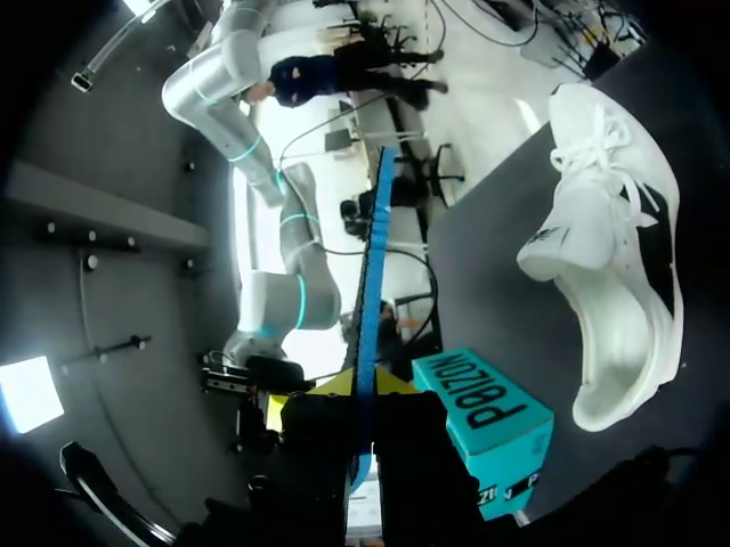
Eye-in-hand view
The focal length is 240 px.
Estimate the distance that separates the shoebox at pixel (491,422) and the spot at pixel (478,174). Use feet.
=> 6.0
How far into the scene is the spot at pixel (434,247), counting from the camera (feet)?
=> 2.6
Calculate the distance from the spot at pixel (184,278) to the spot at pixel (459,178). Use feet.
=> 11.0
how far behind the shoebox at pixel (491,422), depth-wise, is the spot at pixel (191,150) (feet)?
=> 7.7
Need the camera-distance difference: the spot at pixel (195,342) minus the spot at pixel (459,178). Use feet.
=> 1.8
